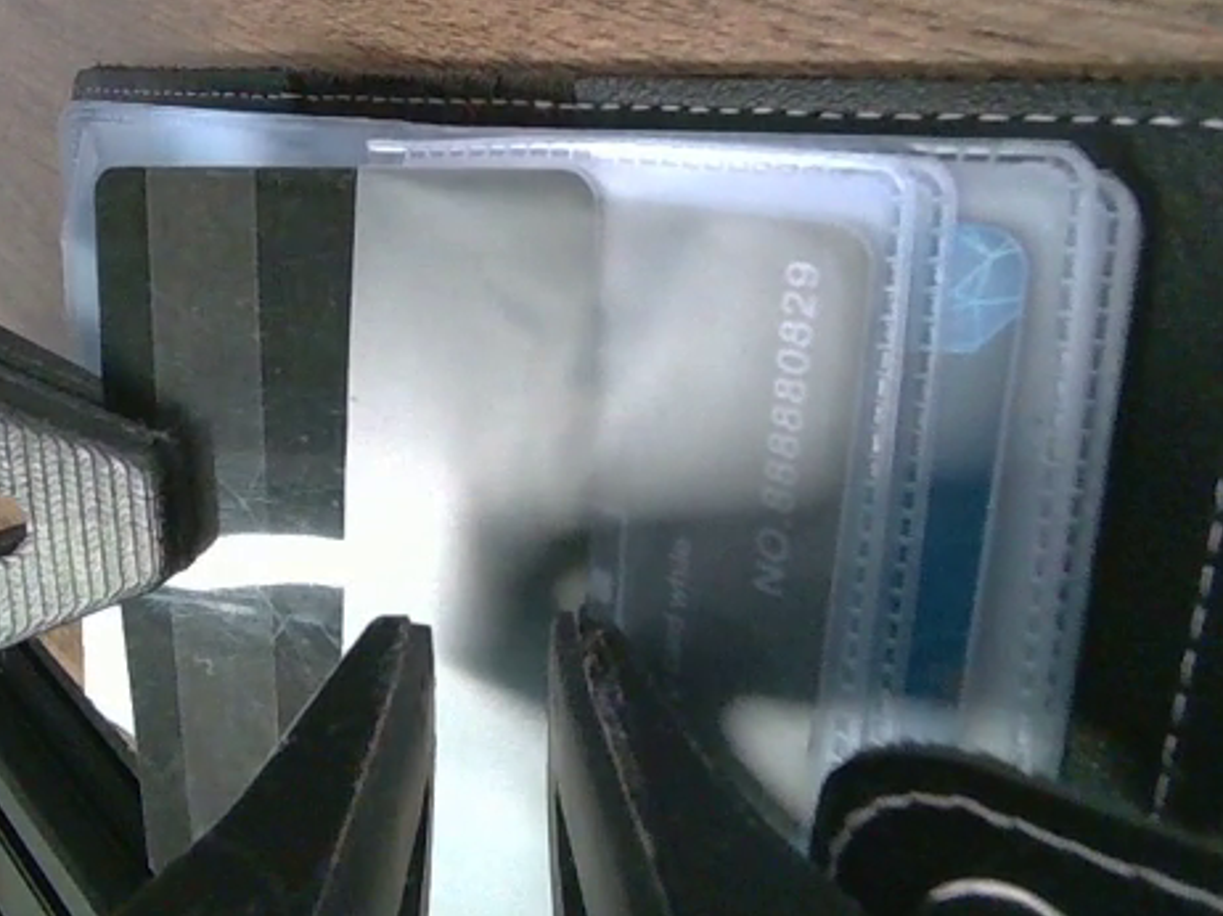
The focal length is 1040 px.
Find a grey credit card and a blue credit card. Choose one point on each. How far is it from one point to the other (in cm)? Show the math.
Grey credit card: at (737, 366), depth ≈ 8.1 cm
Blue credit card: at (986, 260), depth ≈ 6.9 cm
Difference in the image plane ≈ 1.6 cm
Depth difference = 8.1 - 6.9 = 1.2 cm
Distance = sqrt(difference in the image plane^2 + depth difference^2) = sqrt(1.6^2 + 1.2^2) = 2.0 cm
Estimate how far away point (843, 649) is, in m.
0.08
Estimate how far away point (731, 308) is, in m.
0.08
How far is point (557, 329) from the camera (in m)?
0.09
